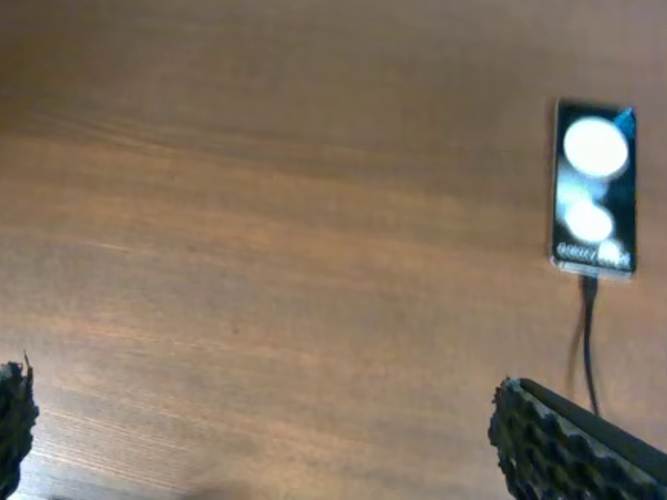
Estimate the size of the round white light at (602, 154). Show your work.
Actual size ≈ 5.9 cm
Edge pixels: (573, 124), (619, 171)
Apparent size = √((619 - 573)² + (171 - 124)²) = 66 px
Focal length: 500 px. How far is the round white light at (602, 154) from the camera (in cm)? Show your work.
Distance = focal length × actual size / apparent size = 500 × 5.9 / 66 = 44.7 cm
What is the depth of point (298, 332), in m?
0.43
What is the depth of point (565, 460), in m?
0.08
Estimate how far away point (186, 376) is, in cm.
42.2
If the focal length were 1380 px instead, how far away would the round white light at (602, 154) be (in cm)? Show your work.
Distance = focal length × actual size / apparent size = 1380 × 5.9 / 66 = 123.4 cm
